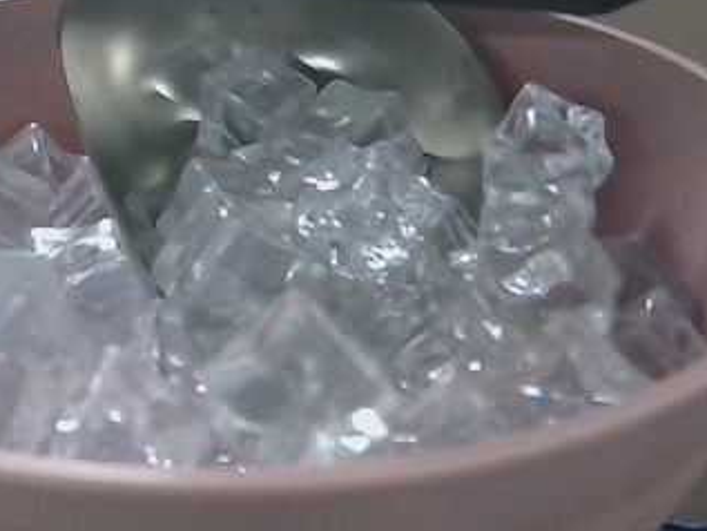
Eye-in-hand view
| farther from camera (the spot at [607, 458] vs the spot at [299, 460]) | The spot at [299, 460] |
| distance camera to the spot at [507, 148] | 22.1 centimetres |
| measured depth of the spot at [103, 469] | 11.5 centimetres |
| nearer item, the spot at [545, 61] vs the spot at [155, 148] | The spot at [155, 148] |
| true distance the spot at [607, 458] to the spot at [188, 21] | 12.8 centimetres |
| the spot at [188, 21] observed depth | 21.3 centimetres |
